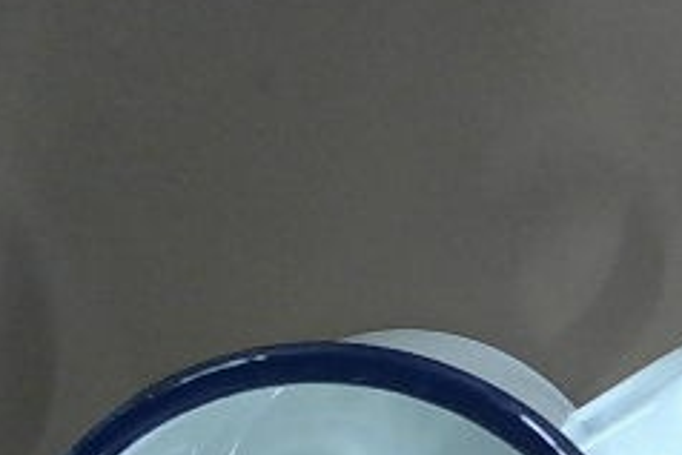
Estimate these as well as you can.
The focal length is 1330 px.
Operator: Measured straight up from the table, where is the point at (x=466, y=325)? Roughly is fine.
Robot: It's 0.00 m up.
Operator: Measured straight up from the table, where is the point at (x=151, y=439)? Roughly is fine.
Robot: Its height is 0.09 m.
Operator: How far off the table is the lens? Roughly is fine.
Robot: The camera is at 0.30 m.
